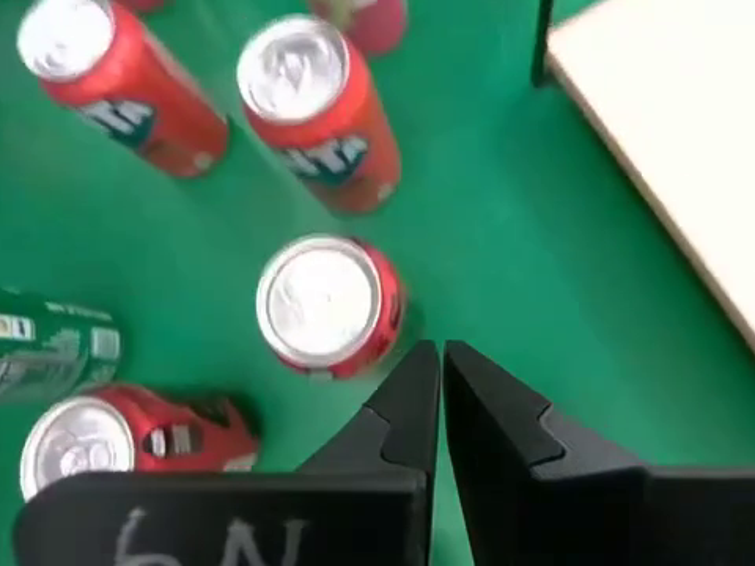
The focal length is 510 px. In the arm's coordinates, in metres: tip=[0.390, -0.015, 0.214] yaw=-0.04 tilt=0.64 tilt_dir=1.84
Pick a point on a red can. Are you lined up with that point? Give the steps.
Red can: pixel (327, 307)
Going straight down, the gripper lands at: (495, 393)
Error right in the image ≈ -0.061 m
Error up in the image ≈ 0.032 m
Image right, in the arm's axes = (cos(yaw), sin(yaw)) = (cos(-0.04), sin(-0.04)) = (0.999, -0.040)
Image up, in the arm's axes = (-sin(yaw), cos(yaw)) = (0.040, 0.999)
Move = error right × image right + error up × image up = -0.061 × (0.999, -0.040) + 0.032 × (0.040, 0.999) = (-0.060, 0.034) m
Goal = tip + move = (0.390, -0.015) + (-0.060, 0.034) = (0.330, 0.019) m
Distance to move = √((-0.060)² + 0.034²) = 0.069 m
Lined up (within 0.02 m)? 0.069 ≥ 0.02, so no
